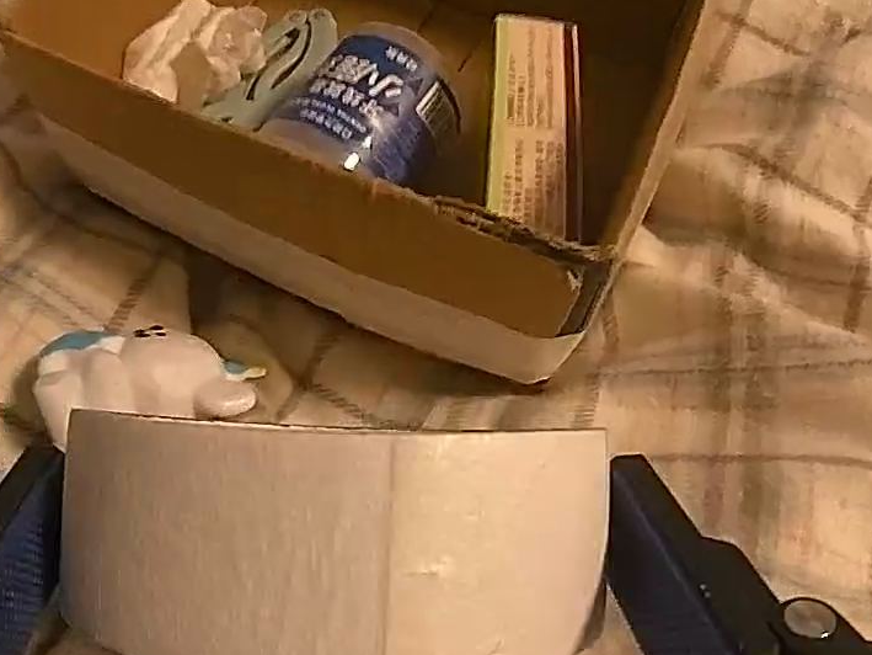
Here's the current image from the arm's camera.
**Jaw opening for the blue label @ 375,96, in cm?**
roughly 5.5 cm

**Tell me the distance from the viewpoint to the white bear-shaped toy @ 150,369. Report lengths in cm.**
Looks like 22.7 cm.

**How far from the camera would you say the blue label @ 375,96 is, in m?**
I'd estimate 0.276 m.

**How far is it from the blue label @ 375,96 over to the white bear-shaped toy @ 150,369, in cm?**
Approximately 12.7 cm.

